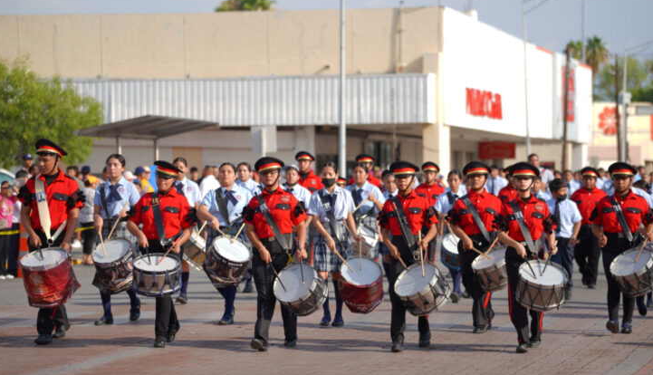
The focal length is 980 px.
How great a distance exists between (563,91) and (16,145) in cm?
3288

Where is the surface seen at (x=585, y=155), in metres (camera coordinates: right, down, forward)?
(17.02, -2.11, 64.24)

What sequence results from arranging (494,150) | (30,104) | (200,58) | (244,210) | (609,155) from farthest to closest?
(609,155) → (494,150) → (200,58) → (30,104) → (244,210)

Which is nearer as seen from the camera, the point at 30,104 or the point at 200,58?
the point at 30,104

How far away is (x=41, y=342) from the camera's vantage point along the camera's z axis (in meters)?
10.3

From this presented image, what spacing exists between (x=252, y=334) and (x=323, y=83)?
29.4m

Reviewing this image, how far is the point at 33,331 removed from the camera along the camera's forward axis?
11.5 m

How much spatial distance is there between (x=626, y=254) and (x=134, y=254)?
5443mm

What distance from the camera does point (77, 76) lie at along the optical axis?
4223 centimetres

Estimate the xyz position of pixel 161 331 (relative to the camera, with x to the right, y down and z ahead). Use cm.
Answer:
(-171, 150, 1016)

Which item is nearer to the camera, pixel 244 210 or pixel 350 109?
pixel 244 210

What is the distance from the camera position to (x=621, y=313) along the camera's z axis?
1278cm

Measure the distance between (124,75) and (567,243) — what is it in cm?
3006

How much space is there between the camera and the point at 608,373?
8733 mm

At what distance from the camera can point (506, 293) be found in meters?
15.4

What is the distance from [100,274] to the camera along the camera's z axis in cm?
1065

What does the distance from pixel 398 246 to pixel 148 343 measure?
287 centimetres

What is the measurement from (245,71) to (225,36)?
5.53 ft

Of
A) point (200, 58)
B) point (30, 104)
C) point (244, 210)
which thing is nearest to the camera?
point (244, 210)

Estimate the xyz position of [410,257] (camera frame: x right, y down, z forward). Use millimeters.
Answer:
(872, 726, 10132)

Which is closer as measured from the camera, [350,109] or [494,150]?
[350,109]

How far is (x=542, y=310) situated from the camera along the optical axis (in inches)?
384

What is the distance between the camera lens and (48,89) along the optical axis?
36.4 m
